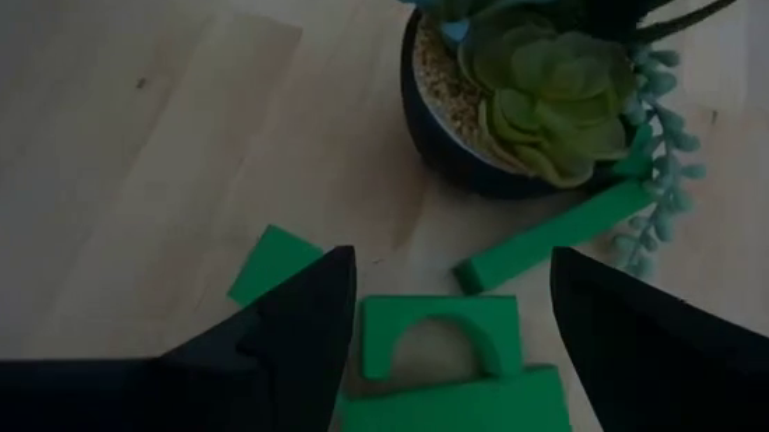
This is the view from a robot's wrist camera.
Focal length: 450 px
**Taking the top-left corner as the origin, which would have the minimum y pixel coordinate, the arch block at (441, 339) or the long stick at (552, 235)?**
the long stick

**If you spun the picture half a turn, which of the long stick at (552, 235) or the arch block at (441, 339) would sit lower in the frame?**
the long stick

